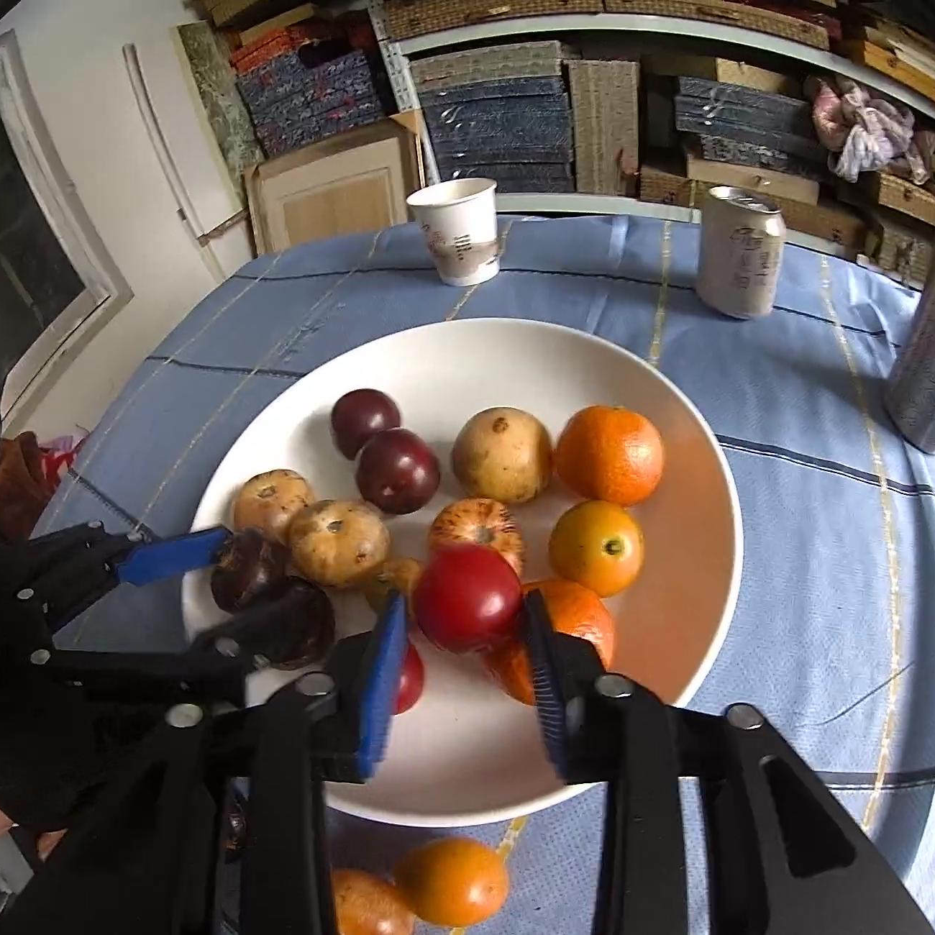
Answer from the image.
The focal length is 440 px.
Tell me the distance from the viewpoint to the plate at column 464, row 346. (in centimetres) 25.5 centimetres
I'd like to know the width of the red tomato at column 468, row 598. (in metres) 0.031 metres
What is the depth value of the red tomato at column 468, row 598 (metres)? 0.116 metres
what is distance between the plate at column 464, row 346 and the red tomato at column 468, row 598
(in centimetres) 18.0 centimetres
